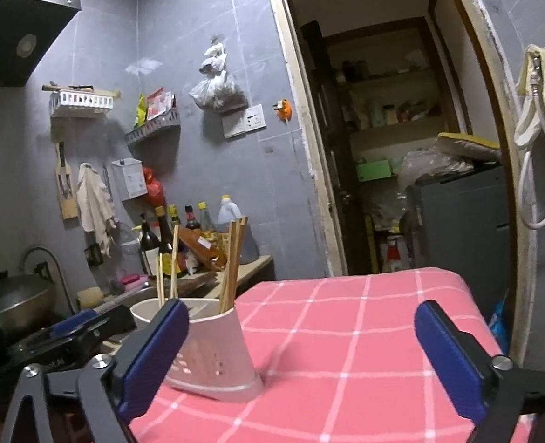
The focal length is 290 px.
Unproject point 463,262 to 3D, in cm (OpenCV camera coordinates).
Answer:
(87.7, 19.3, 110.5)

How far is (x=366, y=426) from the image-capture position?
231 mm

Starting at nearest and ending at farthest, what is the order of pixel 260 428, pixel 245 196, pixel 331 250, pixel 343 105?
pixel 260 428 → pixel 331 250 → pixel 245 196 → pixel 343 105

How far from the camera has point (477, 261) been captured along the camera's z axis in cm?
107.8

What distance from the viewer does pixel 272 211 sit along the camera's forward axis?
104.7 cm

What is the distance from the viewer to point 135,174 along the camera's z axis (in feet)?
3.58

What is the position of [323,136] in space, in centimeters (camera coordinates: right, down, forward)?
(18.5, -31.6, 101.8)

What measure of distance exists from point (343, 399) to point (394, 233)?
1.87 metres

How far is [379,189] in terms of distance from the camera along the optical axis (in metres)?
2.07

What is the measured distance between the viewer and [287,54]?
2.996ft

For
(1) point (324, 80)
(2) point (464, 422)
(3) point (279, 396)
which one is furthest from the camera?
(1) point (324, 80)

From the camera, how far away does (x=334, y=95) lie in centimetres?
167.1

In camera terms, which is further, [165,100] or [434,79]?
[434,79]

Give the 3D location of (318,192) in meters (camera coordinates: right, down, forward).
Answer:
(0.157, -0.099, 0.974)

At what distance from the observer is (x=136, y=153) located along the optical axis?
1.19 meters

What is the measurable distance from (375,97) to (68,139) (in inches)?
80.69

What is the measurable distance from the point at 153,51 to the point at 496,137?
179.4cm

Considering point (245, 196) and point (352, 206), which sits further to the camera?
point (352, 206)

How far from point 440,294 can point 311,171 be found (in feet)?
2.08

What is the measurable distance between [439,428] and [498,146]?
1.30 m

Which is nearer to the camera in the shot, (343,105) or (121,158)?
(121,158)

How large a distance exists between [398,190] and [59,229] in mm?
2090

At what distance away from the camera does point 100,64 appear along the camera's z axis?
987 mm
